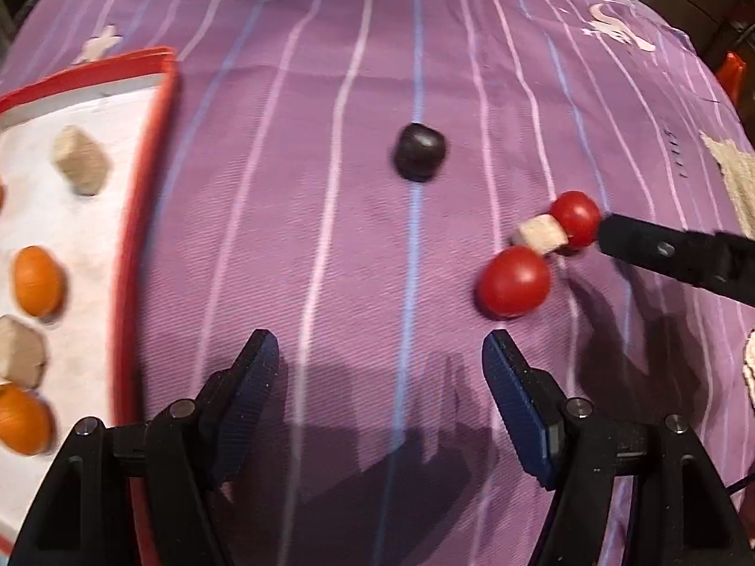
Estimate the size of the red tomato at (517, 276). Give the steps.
Physical size ≈ 3.3 cm
Endpoints: (494, 314), (534, 252)
Size in the image = √((534 - 494)² + (314 - 252)²) = 74 px
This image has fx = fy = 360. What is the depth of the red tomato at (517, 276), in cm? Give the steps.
Depth = focal length × physical size / size in the image = 360 × 3.3 / 74 = 16.1 cm
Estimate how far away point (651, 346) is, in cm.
16.4
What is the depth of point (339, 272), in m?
0.162
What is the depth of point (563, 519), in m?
0.041
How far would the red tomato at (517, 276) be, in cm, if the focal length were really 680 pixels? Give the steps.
Depth = focal length × physical size / size in the image = 680 × 3.3 / 74 = 30.3 cm
